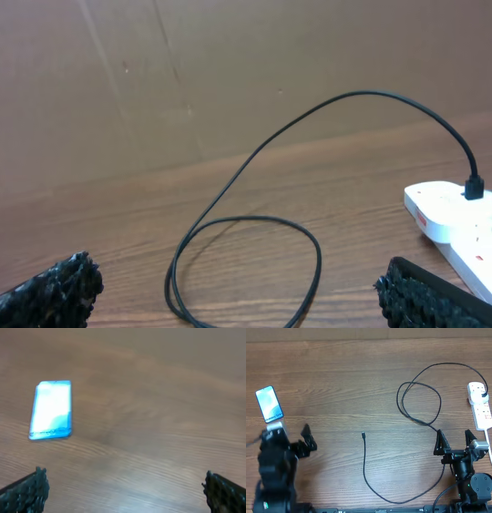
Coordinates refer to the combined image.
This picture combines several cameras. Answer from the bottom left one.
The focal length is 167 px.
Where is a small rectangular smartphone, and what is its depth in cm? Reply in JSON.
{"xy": [51, 410], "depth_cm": 35.9}
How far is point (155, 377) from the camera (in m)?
0.491
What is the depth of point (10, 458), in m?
0.296
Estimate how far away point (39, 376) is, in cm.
42.0
